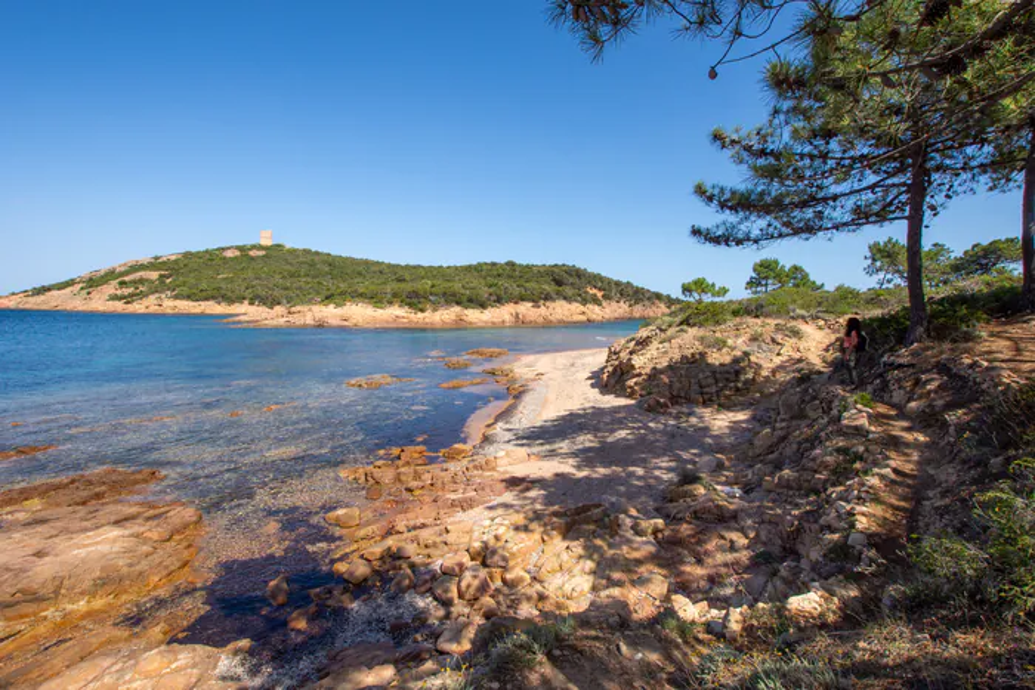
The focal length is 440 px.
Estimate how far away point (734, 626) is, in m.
3.645
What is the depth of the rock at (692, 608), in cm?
416.0
